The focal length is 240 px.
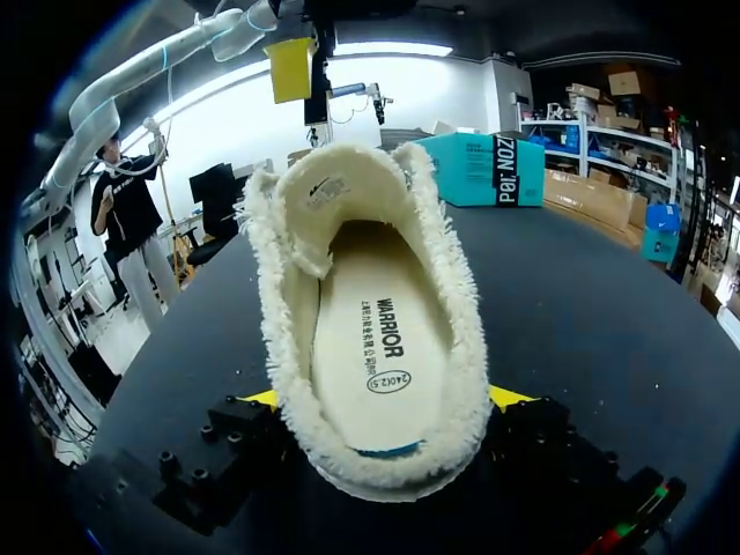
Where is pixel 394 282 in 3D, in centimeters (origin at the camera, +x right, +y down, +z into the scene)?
(0.5, -0.7, 13.9)

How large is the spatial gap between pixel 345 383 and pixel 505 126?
13.081ft

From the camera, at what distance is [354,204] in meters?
0.13

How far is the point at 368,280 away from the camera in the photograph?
0.14 m

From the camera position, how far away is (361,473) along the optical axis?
46 millimetres

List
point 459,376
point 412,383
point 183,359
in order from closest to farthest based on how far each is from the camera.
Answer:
point 459,376 → point 412,383 → point 183,359

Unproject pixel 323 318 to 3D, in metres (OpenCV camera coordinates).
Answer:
(-0.032, 0.012, 0.121)

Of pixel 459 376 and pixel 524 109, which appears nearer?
pixel 459 376

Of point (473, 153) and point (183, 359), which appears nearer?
point (183, 359)

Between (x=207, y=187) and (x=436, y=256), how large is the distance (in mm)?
2715

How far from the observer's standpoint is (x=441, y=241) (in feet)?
0.29

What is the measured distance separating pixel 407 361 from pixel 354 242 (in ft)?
0.33

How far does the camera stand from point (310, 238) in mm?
124

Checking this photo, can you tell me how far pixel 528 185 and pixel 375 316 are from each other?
0.48 metres

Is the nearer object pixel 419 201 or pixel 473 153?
pixel 419 201

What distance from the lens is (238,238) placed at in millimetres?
419

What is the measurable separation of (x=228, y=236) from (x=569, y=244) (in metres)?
2.25

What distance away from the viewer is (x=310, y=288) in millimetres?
122

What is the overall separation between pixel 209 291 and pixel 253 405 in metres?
0.23

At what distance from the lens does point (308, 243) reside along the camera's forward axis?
12.2cm

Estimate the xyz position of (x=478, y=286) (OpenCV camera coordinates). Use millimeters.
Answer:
(75, -7, 188)

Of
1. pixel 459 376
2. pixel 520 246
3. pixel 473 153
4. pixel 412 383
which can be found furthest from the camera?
pixel 473 153

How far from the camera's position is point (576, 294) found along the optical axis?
0.16 m
